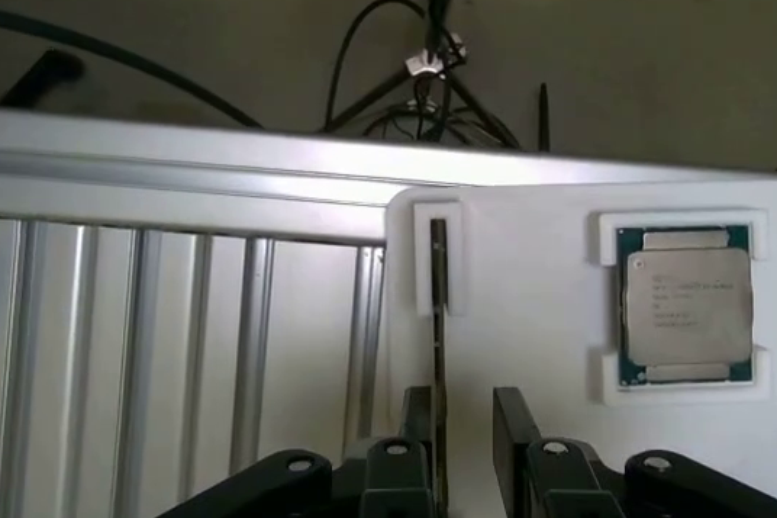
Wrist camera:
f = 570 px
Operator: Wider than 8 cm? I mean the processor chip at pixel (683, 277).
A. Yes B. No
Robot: B
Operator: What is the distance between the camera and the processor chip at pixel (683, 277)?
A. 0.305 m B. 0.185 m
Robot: B
